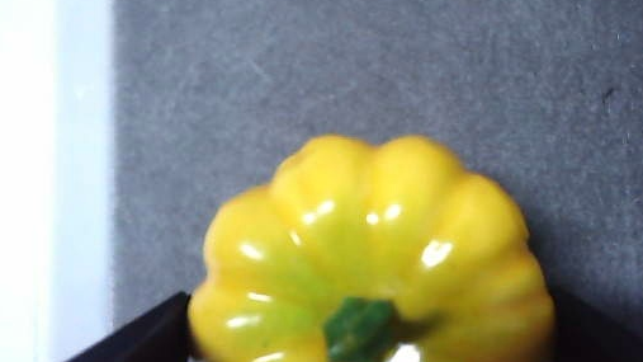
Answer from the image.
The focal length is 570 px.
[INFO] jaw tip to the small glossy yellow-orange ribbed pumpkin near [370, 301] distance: 2.5 centimeters
